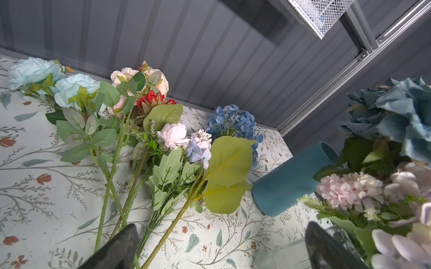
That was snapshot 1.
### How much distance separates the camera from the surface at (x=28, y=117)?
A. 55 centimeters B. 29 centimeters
B

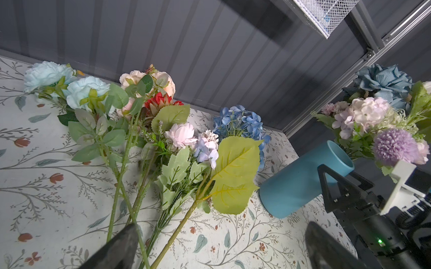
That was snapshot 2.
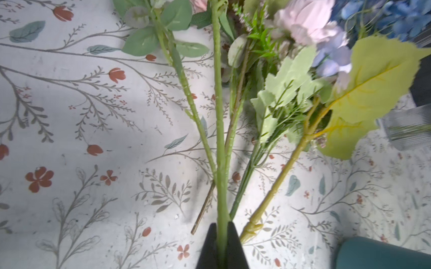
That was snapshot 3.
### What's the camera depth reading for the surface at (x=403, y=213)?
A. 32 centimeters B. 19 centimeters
A

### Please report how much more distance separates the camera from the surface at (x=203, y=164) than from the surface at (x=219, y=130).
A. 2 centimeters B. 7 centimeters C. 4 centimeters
B

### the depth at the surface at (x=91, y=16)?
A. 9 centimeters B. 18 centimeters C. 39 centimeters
B

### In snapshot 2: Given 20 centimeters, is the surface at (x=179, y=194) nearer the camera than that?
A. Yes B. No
B

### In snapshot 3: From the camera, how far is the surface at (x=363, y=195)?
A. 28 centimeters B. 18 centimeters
A

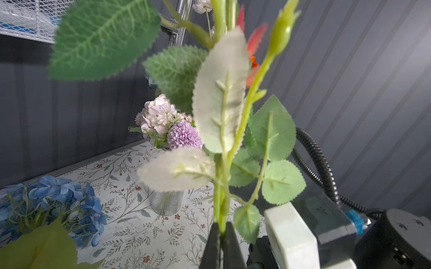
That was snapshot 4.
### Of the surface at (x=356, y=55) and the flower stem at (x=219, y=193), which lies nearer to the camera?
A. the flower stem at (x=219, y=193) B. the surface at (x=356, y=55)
A

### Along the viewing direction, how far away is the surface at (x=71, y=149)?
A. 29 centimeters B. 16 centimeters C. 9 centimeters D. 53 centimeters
D

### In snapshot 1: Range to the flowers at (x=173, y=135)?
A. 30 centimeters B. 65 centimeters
A

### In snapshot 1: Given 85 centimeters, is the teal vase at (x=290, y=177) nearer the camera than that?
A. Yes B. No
A

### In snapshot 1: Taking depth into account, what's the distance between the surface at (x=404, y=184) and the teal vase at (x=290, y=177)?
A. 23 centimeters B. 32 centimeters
A

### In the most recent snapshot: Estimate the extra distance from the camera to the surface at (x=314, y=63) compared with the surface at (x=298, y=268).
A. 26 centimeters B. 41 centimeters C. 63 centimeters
B

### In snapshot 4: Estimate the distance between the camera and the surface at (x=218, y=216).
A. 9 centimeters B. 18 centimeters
A

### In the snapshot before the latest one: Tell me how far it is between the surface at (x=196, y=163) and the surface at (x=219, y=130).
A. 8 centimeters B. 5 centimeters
A

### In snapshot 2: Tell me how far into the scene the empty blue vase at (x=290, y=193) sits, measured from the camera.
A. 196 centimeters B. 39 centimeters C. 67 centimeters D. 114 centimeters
B

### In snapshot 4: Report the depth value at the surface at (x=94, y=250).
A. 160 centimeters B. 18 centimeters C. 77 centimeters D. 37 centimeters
D

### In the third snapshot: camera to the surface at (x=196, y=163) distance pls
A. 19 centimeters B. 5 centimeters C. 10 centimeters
A

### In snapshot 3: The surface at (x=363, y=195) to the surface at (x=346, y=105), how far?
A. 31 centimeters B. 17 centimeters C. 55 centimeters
B

